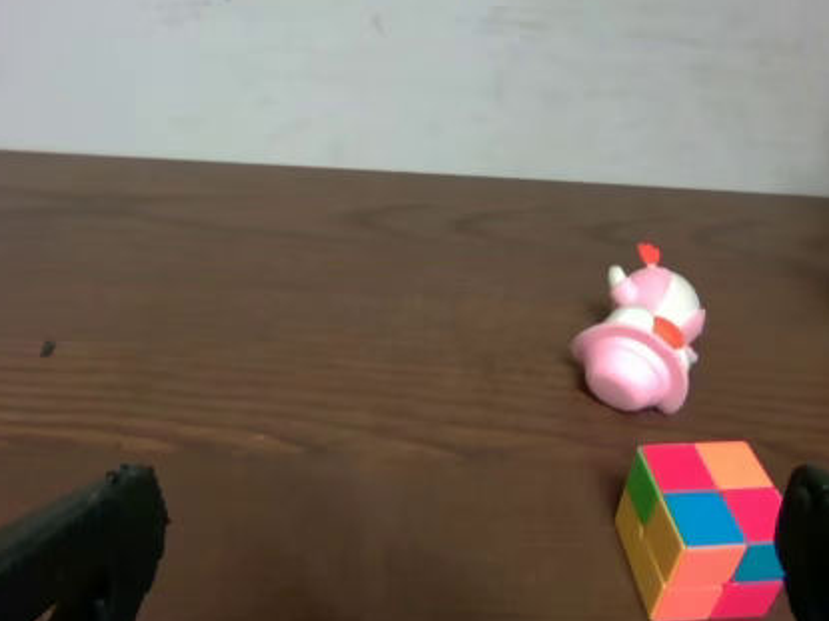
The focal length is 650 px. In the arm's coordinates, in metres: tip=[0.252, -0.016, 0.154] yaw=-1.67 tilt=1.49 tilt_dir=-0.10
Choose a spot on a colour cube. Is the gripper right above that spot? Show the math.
Colour cube: at (698, 512)
Spot straight below the gripper: below the image
Error right in the image ≈ 0.102 m
Error up in the image ≈ 0.100 m
Image right, in the arm's axes = (cos(yaw), sin(yaw)) = (cos(-1.67), sin(-1.67)) = (-0.099, -0.995)
Image up, in the arm's axes = (-sin(yaw), cos(yaw)) = (0.995, -0.099)
Move = error right × image right + error up × image up = 0.102 × (-0.099, -0.995) + 0.100 × (0.995, -0.099) = (0.089, -0.111) m
New position = tip + move = (0.252, -0.016) + (0.089, -0.111) = (0.341, -0.127) m
Length of the move = √(0.089² + (-0.111)²) = 0.142 m
Lined up (within 0.02 m)? 0.142 ≥ 0.02, so no
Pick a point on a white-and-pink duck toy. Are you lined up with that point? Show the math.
White-and-pink duck toy: at (636, 352)
Spot straight below the gripper: below the image
Error right in the image ≈ 0.103 m
Error up in the image ≈ 0.206 m
Image right, in the arm's axes = (cos(yaw), sin(yaw)) = (cos(-1.67), sin(-1.67)) = (-0.099, -0.995)
Image up, in the arm's axes = (-sin(yaw), cos(yaw)) = (0.995, -0.099)
Move = error right × image right + error up × image up = 0.103 × (-0.099, -0.995) + 0.206 × (0.995, -0.099) = (0.195, -0.123) m
New position = tip + move = (0.252, -0.016) + (0.195, -0.123) = (0.447, -0.139) m
Length of the move = √(0.195² + (-0.123)²) = 0.231 m
Lined up (within 0.02 m)? 0.231 ≥ 0.02, so no
